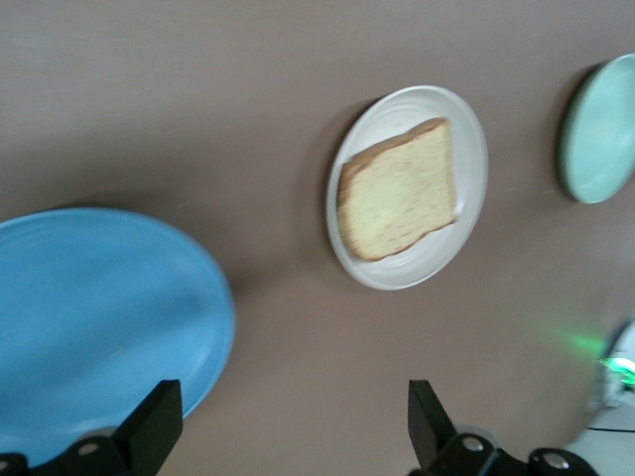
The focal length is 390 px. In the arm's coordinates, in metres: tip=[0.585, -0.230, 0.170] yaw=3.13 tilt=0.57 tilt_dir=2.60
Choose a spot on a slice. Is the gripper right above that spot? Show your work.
Slice: pixel (395, 193)
Spot straight below the gripper: (206, 261)
Gap right in the image: about 0.185 m
Gap up in the image: about 0.026 m
Image right, in the arm's axes = (cos(yaw), sin(yaw)) = (cos(3.13), sin(3.13)) = (-1.000, 0.012)
Image up, in the arm's axes = (-sin(yaw), cos(yaw)) = (-0.012, -1.000)
Move = gap right * image right + gap up * image up = 0.185 * (-1.000, 0.012) + 0.026 * (-0.012, -1.000) = (-0.185, -0.024) m
Target = tip + move = (0.585, -0.230) + (-0.185, -0.024) = (0.400, -0.254) m
Length of the move = sqrt((-0.185)^2 + (-0.024)^2) = 0.187 m
Lined up (within 0.02 m)? 0.187 >= 0.02, so no
